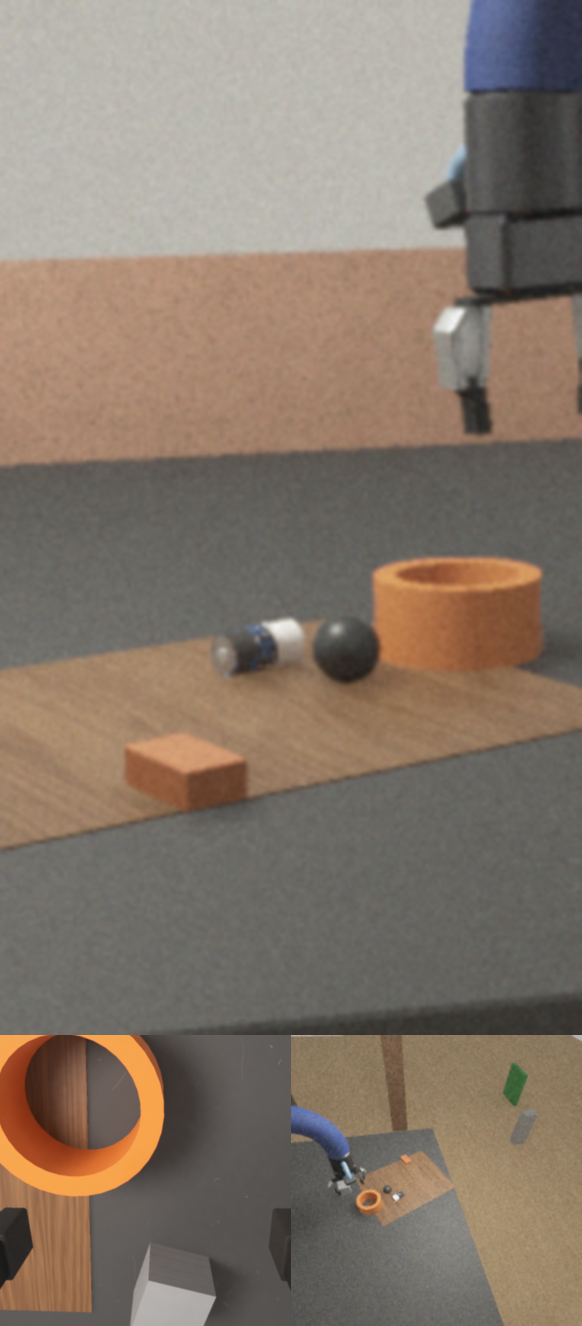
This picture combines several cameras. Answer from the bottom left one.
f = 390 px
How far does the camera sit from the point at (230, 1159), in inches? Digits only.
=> 10.7
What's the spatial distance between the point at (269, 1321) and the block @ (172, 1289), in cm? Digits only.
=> 11.9
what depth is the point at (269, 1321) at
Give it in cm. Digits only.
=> 32.5
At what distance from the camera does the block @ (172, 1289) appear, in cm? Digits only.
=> 25.8
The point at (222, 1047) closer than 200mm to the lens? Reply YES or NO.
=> NO.
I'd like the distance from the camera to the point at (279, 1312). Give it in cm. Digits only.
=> 32.1
